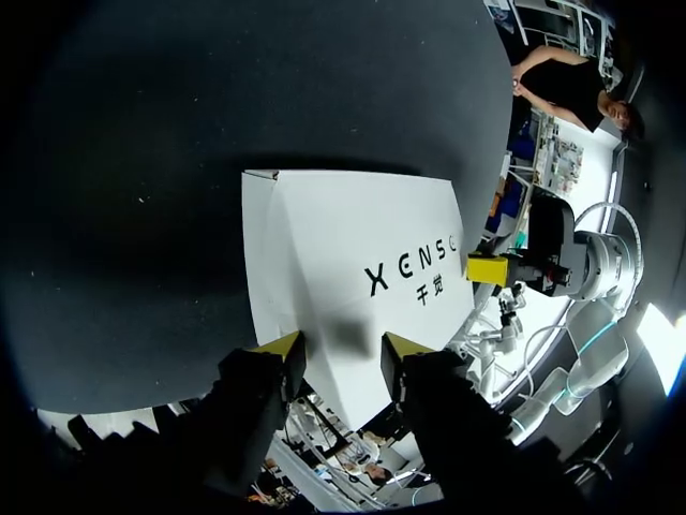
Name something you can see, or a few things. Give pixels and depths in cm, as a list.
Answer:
- box (353, 248): 11.2 cm

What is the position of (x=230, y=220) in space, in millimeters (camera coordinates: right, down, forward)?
(-69, -19, 124)

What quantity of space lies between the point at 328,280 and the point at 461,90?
0.320m

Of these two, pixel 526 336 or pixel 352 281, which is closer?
pixel 352 281

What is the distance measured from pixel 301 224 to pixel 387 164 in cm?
13.5

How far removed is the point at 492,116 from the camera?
34.2 cm

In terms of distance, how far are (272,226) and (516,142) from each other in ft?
15.266

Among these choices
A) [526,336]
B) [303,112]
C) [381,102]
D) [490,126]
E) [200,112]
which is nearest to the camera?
[200,112]

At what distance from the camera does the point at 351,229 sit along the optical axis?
0.368 ft

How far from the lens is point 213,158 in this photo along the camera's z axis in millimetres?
101

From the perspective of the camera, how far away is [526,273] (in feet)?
0.550

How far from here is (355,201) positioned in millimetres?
116

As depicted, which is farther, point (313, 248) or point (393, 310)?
point (393, 310)

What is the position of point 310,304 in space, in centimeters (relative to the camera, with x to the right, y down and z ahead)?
(-1.5, 2.3, 9.6)

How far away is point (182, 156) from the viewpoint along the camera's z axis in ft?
0.290

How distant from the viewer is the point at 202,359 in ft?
0.476

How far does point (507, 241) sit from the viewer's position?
4.892 ft

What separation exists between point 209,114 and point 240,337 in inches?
6.47
